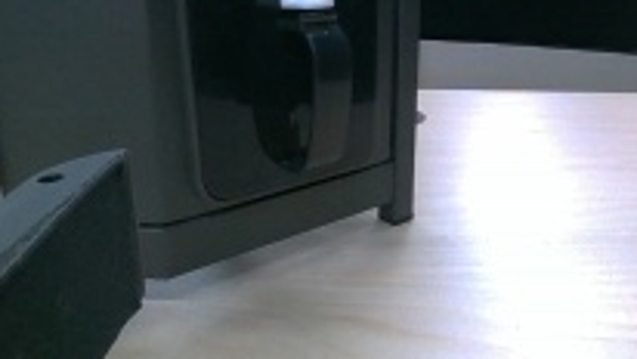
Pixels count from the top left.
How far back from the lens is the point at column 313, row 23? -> Roughly 20.4 cm.
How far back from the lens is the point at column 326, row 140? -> Roughly 21.2 cm.
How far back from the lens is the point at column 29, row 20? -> Roughly 20.2 cm.
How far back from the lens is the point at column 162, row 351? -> Roughly 21.1 cm.
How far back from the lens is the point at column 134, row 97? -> Roughly 20.1 cm.
